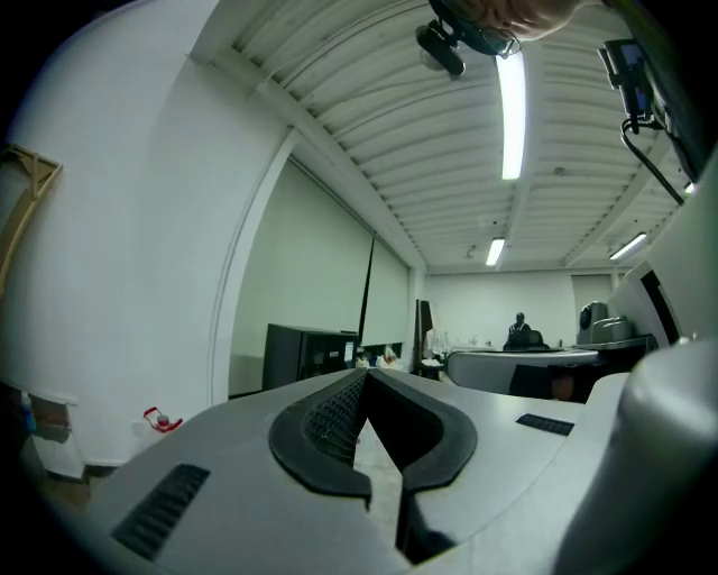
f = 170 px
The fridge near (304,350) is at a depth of 0.72 m.
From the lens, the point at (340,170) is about 1.69 m away.
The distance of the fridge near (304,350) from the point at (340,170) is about 1.89 m.
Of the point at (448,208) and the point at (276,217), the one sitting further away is the point at (448,208).
